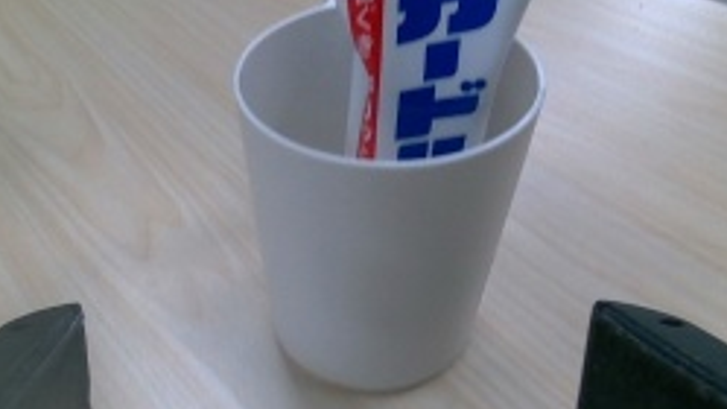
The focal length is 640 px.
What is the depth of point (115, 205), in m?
0.28
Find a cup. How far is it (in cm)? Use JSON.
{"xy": [378, 232], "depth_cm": 14.8}
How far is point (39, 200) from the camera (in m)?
0.29
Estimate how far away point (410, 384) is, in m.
0.20
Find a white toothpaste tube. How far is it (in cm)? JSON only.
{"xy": [433, 1], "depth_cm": 12.6}
